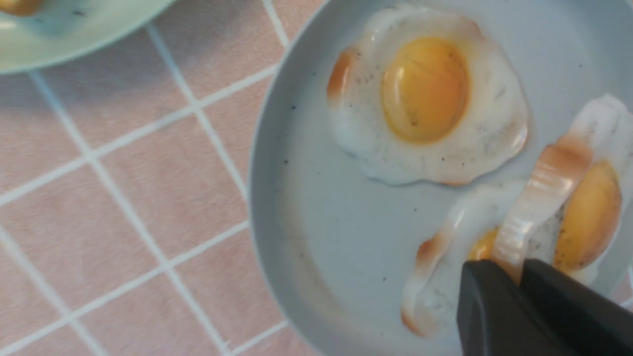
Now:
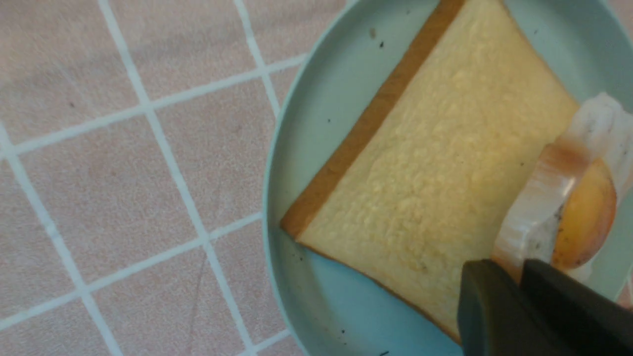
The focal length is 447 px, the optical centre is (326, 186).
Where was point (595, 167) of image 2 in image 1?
moved
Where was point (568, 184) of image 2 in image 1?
moved
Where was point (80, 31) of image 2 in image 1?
out of view
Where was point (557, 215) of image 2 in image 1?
moved
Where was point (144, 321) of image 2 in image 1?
out of view
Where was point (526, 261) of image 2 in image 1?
on the gripper
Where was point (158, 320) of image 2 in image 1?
out of view
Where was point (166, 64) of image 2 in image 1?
out of view
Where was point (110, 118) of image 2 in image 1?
out of view
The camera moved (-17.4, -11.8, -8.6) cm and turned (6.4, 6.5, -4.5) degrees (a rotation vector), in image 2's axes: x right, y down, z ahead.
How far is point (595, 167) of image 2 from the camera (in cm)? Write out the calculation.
Same point in image 1: it moved, so can't triangulate
Estimated depth ≈ 13.2 cm
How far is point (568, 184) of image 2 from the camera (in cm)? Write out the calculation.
Same point in image 1: it moved, so can't triangulate
Estimated depth ≈ 12.5 cm
